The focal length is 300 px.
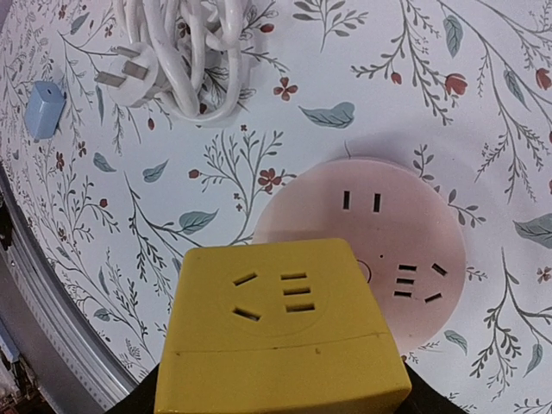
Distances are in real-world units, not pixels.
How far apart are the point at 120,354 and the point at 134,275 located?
0.395 ft

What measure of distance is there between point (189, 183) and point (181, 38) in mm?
95

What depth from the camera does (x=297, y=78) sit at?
0.144 meters

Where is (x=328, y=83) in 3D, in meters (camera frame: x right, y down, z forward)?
(0.026, -0.062, 0.139)

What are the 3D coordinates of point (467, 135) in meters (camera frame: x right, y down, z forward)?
(0.093, -0.034, 0.120)

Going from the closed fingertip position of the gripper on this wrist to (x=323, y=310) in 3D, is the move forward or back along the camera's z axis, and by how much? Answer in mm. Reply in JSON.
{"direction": "back", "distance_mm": 20}

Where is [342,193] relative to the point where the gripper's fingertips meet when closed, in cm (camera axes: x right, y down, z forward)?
(2.6, -5.8, 2.6)

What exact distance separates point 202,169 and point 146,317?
14.3cm

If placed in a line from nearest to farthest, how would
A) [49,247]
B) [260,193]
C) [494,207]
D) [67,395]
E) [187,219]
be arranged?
[494,207] < [260,193] < [187,219] < [49,247] < [67,395]

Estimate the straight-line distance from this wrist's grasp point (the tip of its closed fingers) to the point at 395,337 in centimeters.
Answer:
6.1

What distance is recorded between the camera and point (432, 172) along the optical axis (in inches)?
5.11

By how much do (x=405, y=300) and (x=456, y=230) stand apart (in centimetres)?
3.7

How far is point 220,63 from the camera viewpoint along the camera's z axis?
15.7cm

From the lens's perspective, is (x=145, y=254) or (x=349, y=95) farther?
(x=145, y=254)

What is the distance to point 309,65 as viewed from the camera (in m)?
0.141

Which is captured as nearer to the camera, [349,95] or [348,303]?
[348,303]

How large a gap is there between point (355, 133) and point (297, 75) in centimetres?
4.3

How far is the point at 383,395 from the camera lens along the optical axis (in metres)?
0.052

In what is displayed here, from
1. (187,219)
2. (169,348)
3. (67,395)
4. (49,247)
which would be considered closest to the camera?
(169,348)

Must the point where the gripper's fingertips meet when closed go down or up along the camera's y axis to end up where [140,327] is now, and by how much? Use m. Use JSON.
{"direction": "down", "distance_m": 0.056}

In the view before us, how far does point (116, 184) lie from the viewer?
0.205m

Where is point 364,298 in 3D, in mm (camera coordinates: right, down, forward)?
(24, 26, 77)

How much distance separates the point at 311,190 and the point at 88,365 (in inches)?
15.20

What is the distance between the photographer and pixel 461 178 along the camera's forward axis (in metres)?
0.125

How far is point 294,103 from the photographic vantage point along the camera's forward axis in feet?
0.484

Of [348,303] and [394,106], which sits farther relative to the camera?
[394,106]

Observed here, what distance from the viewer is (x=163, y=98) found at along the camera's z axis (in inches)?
6.12
